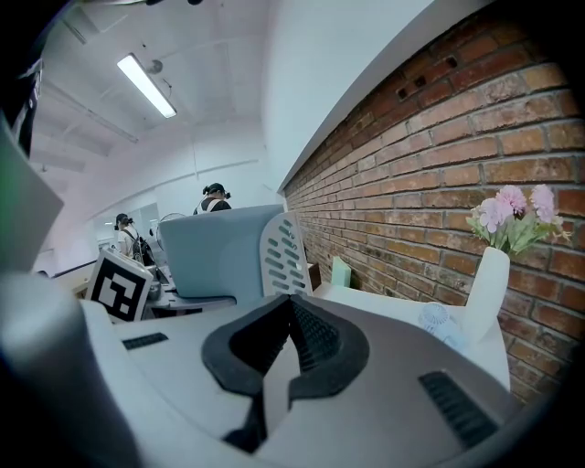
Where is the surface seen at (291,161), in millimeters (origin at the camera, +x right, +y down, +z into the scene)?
(-8, -592, 1120)

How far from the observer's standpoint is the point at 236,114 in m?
2.173

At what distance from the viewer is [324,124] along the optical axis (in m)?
0.542

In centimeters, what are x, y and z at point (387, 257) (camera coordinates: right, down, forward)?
(41.2, 12.0, 52.2)

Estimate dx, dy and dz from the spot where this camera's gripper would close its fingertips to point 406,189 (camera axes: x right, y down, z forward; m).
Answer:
(0.392, -0.188, 0.270)

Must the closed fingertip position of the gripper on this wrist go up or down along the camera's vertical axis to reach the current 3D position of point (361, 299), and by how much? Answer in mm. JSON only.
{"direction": "down", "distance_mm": 168}

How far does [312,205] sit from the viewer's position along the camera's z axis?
128.1cm

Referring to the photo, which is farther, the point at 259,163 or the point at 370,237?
the point at 259,163

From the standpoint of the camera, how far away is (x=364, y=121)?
1.466ft

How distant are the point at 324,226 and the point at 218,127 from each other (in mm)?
2845

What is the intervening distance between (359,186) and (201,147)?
295.5cm

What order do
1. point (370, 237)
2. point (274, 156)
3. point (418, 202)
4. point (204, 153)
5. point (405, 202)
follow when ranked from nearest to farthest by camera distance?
point (418, 202) < point (405, 202) < point (370, 237) < point (274, 156) < point (204, 153)

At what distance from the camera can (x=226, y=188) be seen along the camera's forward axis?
2.391m

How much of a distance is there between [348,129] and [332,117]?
0.392 feet

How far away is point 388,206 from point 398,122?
11.96 inches

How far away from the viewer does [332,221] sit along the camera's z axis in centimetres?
95.9

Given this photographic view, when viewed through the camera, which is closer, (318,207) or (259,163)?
(318,207)

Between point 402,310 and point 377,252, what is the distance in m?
0.324

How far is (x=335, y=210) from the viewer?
901 millimetres

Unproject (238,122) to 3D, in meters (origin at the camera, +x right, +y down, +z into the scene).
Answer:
(-1.079, -2.155, 2.237)

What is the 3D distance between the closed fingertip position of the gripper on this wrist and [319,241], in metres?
1.217

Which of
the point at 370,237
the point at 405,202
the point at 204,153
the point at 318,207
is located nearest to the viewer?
the point at 405,202

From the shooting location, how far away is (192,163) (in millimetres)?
2176

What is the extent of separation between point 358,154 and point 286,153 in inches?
32.94

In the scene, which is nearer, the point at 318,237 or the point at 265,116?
the point at 318,237

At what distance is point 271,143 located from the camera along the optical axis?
1792 mm

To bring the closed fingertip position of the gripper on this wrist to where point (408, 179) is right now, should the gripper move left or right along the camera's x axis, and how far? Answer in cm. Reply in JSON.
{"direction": "right", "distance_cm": 38.8}
